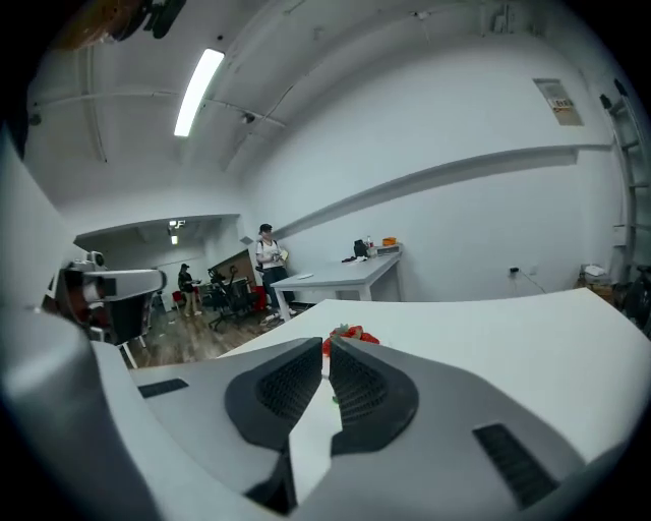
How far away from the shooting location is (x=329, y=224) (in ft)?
6.789

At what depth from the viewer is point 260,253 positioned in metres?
2.252

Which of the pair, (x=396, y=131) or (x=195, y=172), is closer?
(x=396, y=131)

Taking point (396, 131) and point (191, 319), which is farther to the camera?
point (191, 319)

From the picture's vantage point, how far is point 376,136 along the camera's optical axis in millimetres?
1313

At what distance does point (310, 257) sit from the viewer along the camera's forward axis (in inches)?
94.07

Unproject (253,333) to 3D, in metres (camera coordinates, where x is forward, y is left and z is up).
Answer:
(2.083, 1.096, -1.104)

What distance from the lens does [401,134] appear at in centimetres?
117.2

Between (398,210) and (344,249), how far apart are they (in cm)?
82.7

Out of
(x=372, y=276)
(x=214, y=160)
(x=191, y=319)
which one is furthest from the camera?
(x=191, y=319)

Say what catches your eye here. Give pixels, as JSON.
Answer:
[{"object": "strawberries", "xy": [349, 334]}]

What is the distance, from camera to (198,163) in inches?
87.64

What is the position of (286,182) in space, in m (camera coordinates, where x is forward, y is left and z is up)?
(2.204, 0.618, 1.211)

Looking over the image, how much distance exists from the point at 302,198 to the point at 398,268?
1.558 metres

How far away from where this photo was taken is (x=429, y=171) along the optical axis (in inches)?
46.75

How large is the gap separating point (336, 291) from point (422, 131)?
7.014 ft

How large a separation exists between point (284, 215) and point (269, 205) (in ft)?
1.532

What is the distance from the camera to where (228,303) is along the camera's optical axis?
7.502 feet
